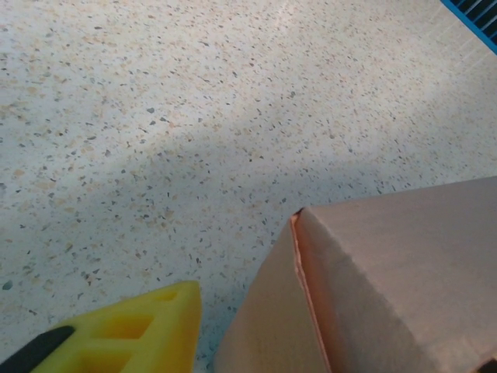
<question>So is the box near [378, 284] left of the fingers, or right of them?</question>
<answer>right</answer>
